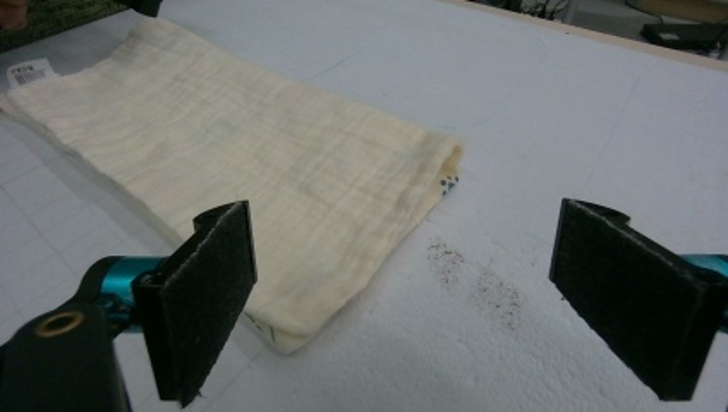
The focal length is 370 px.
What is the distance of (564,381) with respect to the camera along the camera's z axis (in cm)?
14.0

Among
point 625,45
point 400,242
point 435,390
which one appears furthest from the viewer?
point 625,45

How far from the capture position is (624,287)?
74 millimetres

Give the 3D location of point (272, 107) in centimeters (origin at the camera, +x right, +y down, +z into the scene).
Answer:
(-6.5, -7.0, 26.6)

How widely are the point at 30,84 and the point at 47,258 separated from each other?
20.1cm

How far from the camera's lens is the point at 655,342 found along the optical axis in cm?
6.8

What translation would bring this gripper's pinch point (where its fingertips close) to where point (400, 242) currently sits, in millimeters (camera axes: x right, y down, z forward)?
(10, 12, 73)

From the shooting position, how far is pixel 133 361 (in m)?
0.15

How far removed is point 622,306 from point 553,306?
94mm

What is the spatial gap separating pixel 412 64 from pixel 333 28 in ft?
0.34

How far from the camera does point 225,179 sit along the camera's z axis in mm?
218

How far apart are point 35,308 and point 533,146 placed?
27.4cm

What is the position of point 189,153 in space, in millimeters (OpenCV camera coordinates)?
(-109, -33, 234)

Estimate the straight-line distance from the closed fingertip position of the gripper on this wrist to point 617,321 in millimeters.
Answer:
59

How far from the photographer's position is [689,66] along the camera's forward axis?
0.30m

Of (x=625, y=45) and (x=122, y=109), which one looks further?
(x=625, y=45)

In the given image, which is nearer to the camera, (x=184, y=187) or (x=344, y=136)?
(x=184, y=187)

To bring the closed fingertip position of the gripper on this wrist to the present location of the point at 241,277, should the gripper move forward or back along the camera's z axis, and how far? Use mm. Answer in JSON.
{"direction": "back", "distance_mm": 20}

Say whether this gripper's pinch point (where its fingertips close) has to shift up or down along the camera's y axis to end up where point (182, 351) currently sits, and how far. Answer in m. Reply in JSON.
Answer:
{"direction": "down", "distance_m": 0.019}

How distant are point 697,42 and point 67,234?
2298 millimetres

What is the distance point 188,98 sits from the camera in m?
0.28

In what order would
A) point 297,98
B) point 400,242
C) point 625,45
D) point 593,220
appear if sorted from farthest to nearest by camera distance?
point 625,45 → point 297,98 → point 400,242 → point 593,220

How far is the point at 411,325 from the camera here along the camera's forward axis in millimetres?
156

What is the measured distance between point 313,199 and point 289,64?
0.16m

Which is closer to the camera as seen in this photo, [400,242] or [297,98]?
[400,242]

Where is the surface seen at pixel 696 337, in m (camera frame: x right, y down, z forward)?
(0.055, 0.022, 0.061)

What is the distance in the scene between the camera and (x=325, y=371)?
5.66 inches
